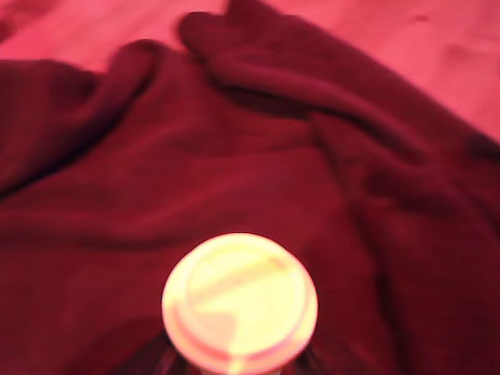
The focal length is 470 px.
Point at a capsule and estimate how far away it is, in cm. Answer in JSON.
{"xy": [240, 305], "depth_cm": 10.6}
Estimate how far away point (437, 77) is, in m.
0.376
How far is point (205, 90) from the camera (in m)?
0.352
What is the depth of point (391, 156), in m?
0.301
